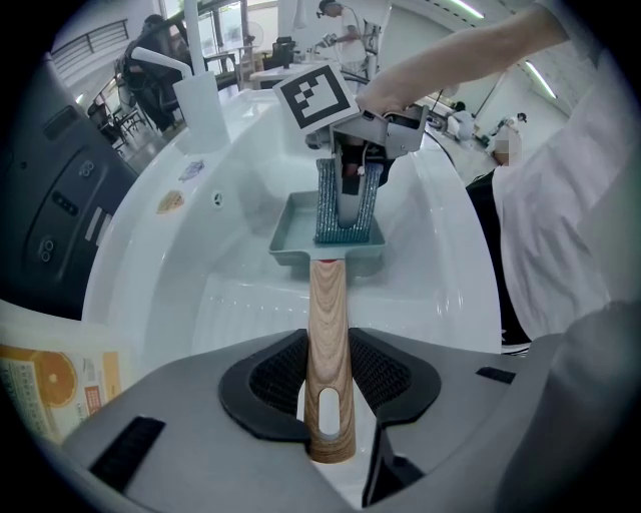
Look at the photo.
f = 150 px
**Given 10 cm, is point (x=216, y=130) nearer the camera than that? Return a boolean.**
False

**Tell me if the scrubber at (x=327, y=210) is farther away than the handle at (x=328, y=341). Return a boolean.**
True

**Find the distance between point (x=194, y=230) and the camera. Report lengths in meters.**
Maybe 0.151 m.

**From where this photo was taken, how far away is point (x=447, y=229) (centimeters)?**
Approximately 14.8 cm.

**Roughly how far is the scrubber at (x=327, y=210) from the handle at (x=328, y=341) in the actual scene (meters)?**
About 0.151 m.

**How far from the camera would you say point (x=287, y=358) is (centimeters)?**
Somewhere near 7.5 cm.

